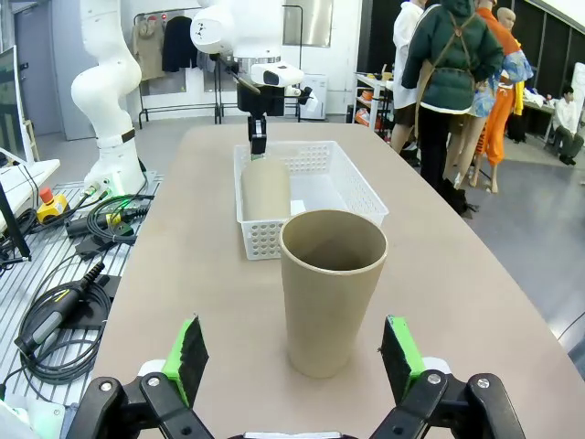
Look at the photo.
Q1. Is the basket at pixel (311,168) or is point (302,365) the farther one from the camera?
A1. The basket at pixel (311,168).

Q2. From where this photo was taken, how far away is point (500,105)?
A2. About 221.0cm.

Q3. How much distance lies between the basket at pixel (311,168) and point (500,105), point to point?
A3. About 240.4cm.

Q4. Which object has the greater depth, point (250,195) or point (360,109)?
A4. Point (360,109).

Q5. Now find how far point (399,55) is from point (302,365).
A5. About 219.6cm.

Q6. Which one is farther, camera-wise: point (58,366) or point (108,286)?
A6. Point (108,286).

